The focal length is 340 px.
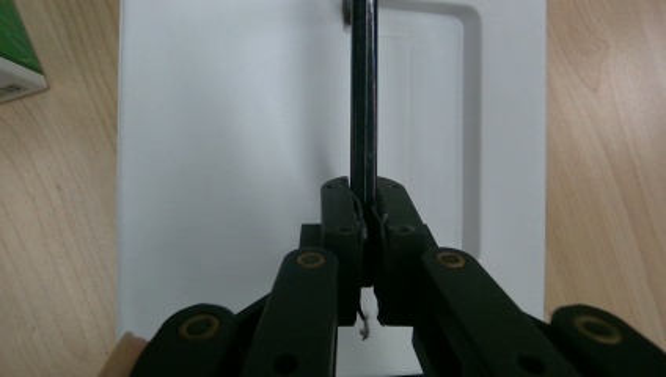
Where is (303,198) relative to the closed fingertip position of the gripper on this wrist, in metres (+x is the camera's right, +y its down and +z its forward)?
(-0.022, -0.004, 0.047)

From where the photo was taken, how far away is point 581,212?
187 mm

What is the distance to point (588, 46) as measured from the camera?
0.184 meters

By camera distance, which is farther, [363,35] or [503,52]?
[503,52]

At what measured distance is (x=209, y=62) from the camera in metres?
0.143

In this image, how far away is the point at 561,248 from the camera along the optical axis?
18.6 centimetres

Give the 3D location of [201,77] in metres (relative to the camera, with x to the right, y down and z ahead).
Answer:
(-0.055, -0.047, 0.143)

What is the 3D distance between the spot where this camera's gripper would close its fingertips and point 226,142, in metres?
0.072

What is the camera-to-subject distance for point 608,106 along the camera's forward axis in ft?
0.614

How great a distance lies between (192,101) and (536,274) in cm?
19.3

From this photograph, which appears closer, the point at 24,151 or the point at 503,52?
the point at 24,151

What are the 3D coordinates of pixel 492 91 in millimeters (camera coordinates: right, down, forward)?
(84, -51, 176)

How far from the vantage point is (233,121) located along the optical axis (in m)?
0.149

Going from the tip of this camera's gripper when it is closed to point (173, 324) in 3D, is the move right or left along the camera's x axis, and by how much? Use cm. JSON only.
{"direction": "left", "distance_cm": 3.6}

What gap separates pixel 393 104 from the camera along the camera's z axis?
0.167m

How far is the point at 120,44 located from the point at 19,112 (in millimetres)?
52

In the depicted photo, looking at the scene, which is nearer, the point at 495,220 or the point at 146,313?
the point at 146,313

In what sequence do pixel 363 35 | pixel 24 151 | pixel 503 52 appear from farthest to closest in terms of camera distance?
1. pixel 503 52
2. pixel 24 151
3. pixel 363 35

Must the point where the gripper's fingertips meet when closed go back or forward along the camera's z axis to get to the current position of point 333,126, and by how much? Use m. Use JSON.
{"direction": "forward", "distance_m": 0.048}

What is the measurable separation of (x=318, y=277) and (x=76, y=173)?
139 millimetres

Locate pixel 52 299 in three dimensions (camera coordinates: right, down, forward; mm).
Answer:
(-124, 49, 150)

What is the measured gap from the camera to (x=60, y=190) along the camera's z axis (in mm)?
149

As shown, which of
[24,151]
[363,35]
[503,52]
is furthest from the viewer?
[503,52]

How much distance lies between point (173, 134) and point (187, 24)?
0.149 ft

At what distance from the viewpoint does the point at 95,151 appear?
5.91 inches

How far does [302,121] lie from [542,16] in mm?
141

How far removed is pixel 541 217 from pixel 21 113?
25.4 centimetres
